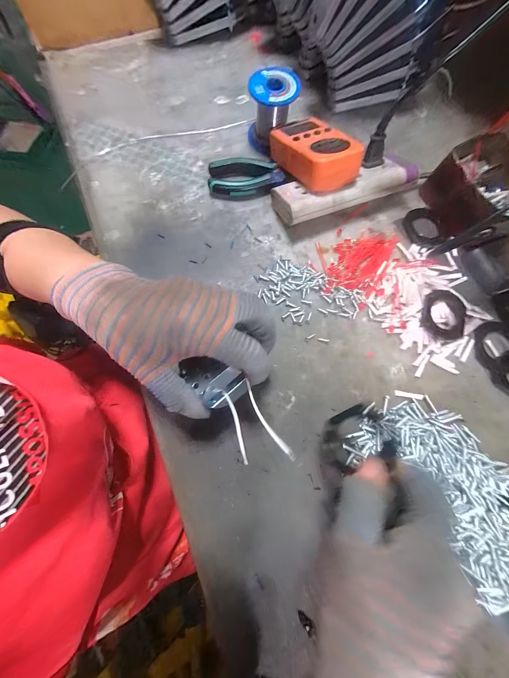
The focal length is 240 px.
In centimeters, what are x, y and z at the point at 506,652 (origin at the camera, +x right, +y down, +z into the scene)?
(21.4, 26.7, 21.3)

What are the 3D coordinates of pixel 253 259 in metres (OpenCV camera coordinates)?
(-0.002, -0.101, 0.304)

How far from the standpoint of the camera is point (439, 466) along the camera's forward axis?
237 millimetres

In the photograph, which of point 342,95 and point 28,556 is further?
point 342,95

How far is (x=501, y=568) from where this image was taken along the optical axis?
0.724 feet

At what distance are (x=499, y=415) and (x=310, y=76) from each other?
544mm

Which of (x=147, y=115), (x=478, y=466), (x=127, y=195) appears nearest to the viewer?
(x=478, y=466)

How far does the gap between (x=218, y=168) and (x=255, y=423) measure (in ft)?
1.088

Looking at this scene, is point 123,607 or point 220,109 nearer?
point 123,607

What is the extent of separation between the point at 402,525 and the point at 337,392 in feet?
0.441

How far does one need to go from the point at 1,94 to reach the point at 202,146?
6.477 ft

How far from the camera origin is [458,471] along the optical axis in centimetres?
23.6

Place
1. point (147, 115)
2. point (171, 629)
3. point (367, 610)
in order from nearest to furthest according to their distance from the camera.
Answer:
point (367, 610) → point (147, 115) → point (171, 629)

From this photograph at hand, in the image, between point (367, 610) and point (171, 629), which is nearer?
point (367, 610)

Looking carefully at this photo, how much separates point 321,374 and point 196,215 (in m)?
0.257

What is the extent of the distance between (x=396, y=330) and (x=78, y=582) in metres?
0.355

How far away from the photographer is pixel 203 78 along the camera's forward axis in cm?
38.0

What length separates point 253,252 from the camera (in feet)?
1.007

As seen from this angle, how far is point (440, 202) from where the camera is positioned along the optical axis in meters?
0.312

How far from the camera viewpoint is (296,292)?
0.292 meters

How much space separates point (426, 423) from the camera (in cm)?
25.5

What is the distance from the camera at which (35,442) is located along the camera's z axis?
0.587 feet

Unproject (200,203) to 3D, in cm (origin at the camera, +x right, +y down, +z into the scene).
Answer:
(-7.3, -18.2, 32.2)
